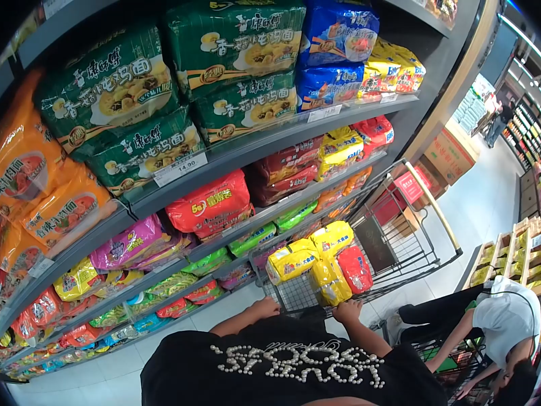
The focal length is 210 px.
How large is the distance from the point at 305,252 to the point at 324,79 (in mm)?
792

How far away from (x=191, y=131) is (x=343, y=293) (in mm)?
877

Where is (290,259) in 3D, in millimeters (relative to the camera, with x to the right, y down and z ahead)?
(92, 259, 934)

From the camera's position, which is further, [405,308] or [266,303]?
[405,308]

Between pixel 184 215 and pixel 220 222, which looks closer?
pixel 184 215

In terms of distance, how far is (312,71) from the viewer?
32.4 centimetres

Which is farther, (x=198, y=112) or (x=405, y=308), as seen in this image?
(x=405, y=308)

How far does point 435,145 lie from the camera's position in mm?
1220

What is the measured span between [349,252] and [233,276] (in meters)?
0.682

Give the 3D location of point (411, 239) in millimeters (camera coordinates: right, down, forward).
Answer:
(639, 155, 771)

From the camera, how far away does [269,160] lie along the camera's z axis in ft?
1.714

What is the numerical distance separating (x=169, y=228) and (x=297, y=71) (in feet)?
1.429

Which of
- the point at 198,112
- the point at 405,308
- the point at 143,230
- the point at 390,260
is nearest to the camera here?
the point at 198,112

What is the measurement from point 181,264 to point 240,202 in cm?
35.8

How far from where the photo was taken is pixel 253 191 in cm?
70.9

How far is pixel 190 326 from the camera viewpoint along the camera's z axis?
1273mm

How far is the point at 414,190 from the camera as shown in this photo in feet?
4.329

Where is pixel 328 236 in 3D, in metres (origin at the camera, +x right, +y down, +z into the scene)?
(0.298, 0.168, 1.028)

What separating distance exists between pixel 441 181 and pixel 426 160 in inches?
9.85

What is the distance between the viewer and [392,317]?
4.376ft

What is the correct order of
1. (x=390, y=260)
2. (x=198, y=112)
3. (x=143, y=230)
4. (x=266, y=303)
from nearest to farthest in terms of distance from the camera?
(x=198, y=112) < (x=143, y=230) < (x=266, y=303) < (x=390, y=260)

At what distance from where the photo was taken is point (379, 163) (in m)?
1.035

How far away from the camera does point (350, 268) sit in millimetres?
944
